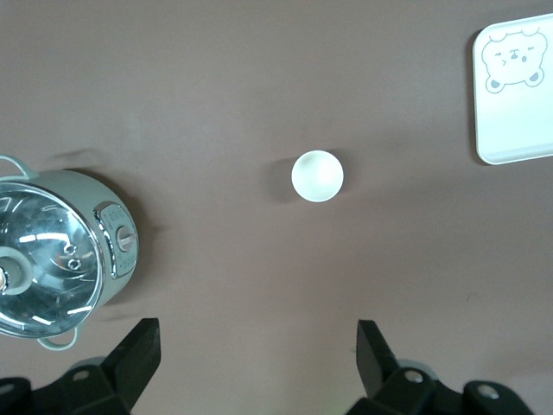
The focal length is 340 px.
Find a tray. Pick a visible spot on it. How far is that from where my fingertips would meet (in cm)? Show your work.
Where the fingertips would meet: pixel (258, 338), depth ~ 16.4 cm
Tray: pixel (515, 105), depth ~ 55.3 cm
Ahead = object depth - fingertip depth = 55.3 - 16.4 = 38.9 cm
Right of the fingertips ~ 40.4 cm
Down from the fingertips ~ -23.9 cm
Straight-line distance = sqrt(ahead**2 + right**2 + down**2) = sqrt(38.9**2 + 40.4**2 + (-23.9)**2) = 61.0 cm
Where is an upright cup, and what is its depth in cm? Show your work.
Pixel: (317, 175)
Edge pixels: (291, 176), (343, 176)
Size in the image = 343 - 291 = 52 px
True size ~ 7.7 cm
Depth = focal length * true size / size in the image = 340 * 7.7 / 52 = 50.3 cm
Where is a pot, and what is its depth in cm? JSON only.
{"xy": [60, 251], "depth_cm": 53.3}
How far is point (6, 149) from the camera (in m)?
0.582
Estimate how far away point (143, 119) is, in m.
0.569
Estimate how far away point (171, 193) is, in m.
0.596
